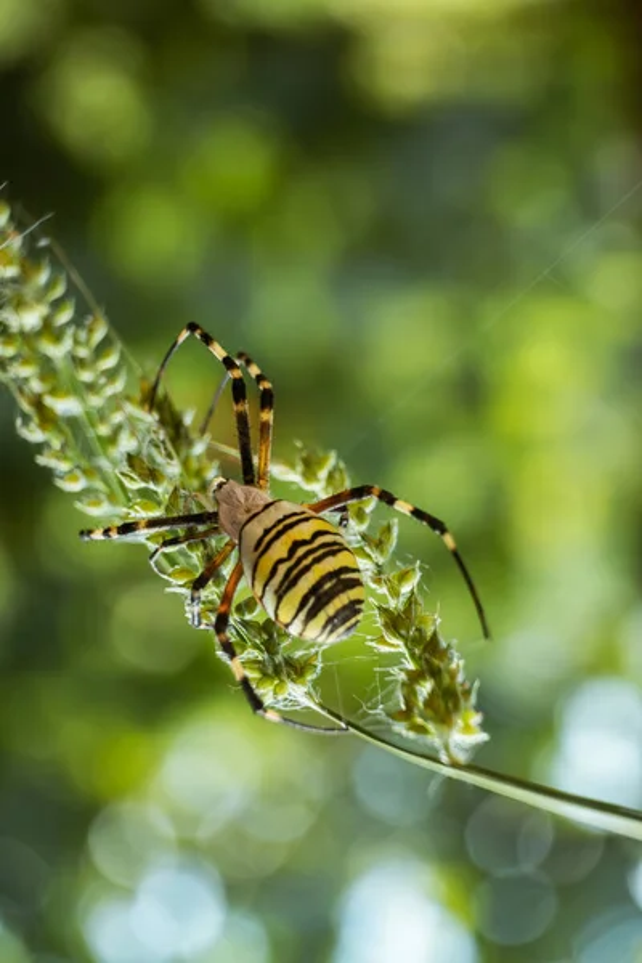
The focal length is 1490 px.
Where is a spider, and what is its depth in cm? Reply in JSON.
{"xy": [276, 538], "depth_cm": 13.2}
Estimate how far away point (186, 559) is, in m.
0.121
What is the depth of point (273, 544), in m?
0.131
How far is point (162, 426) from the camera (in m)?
0.128
